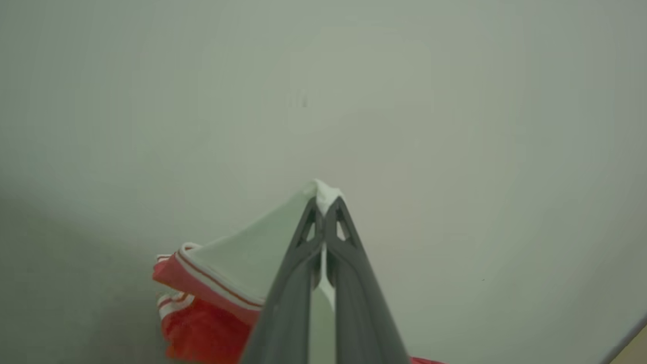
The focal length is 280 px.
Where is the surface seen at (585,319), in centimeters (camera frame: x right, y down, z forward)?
(81.7, 42.7, 80.4)

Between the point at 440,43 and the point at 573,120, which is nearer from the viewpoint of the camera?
the point at 440,43

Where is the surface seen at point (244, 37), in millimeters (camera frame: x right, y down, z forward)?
(-114, -209, 408)

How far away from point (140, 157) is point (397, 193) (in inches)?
17.31

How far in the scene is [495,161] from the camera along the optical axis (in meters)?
0.58

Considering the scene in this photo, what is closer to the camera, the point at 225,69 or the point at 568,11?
the point at 225,69

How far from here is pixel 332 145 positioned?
1.578ft

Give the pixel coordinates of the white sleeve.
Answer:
(252, 255)

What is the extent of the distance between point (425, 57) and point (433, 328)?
60.4 cm

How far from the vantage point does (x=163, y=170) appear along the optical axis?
0.42 m

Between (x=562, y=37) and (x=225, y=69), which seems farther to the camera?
(x=562, y=37)

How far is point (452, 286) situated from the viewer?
2.082 ft

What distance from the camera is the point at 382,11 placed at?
451 mm

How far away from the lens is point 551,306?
2.439 ft

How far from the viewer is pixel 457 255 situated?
2.021 ft

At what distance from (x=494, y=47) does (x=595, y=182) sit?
0.46 metres

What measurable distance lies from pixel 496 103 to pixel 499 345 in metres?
0.66

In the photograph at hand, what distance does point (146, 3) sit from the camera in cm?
36.7
